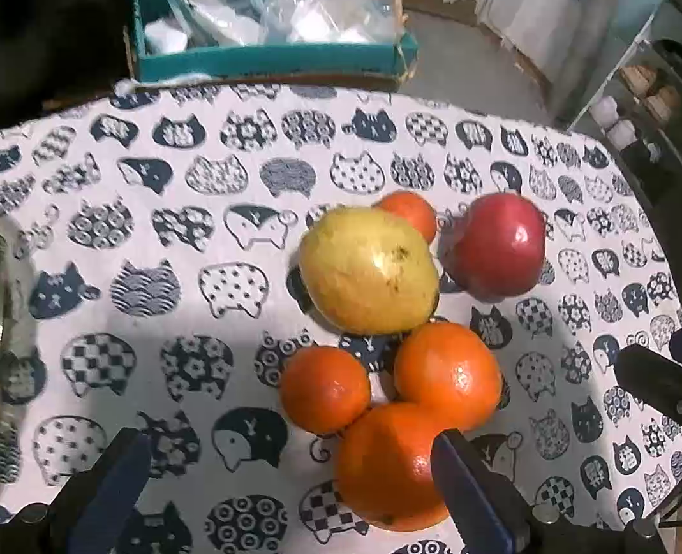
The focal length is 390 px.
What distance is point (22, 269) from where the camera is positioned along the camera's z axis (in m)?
0.177

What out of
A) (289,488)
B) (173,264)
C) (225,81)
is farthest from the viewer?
(225,81)

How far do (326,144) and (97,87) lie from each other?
22.40 inches

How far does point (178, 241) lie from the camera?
0.215m

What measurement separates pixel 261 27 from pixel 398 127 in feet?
0.848

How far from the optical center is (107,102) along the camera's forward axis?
241 mm

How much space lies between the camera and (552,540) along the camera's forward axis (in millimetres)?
59

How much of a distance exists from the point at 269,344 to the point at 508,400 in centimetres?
16.0

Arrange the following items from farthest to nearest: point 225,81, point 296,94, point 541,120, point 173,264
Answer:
point 541,120
point 225,81
point 296,94
point 173,264

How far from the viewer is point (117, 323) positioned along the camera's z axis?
17.8 centimetres

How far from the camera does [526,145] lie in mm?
352

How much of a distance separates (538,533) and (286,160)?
0.263 meters

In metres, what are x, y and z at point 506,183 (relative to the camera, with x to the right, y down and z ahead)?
(0.152, -0.088, 0.331)

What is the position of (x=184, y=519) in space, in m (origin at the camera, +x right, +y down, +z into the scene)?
(-0.071, 0.113, 0.147)

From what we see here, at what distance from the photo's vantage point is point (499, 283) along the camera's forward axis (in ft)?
0.789

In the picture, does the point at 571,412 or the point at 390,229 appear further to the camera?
the point at 571,412

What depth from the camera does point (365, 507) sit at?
148 millimetres

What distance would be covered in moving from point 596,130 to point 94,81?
4.179 feet

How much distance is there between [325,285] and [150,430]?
4.38 inches

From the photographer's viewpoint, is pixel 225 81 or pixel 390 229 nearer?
pixel 390 229

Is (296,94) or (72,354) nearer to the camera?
(72,354)

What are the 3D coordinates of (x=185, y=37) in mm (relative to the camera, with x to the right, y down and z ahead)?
(-181, -312, 403)

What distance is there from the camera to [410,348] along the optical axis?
0.196m
